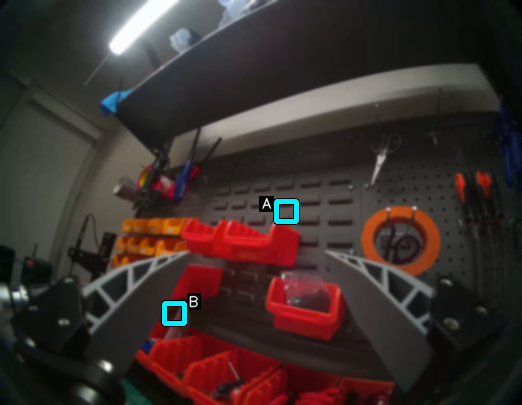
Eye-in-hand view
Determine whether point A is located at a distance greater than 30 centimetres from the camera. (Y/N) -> Y
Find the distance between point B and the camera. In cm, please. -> 54.5 centimetres
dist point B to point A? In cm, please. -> 43.9 centimetres
